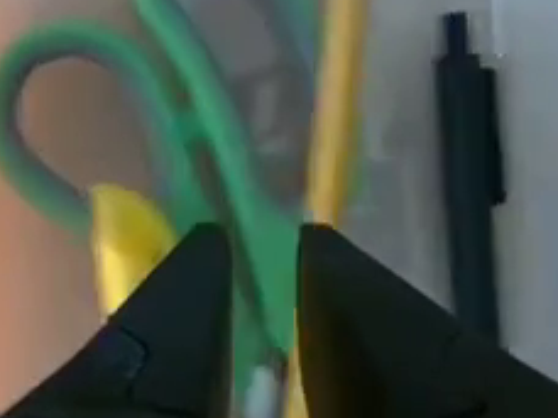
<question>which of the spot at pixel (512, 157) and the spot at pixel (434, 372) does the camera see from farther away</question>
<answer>spot at pixel (512, 157)</answer>
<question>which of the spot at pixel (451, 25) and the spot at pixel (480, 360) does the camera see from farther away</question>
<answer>spot at pixel (451, 25)</answer>
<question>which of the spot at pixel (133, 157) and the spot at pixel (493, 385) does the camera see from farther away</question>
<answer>spot at pixel (133, 157)</answer>
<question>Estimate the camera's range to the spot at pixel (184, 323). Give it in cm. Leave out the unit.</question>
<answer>7.6</answer>
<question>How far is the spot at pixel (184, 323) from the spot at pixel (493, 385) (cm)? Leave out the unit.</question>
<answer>2.8</answer>
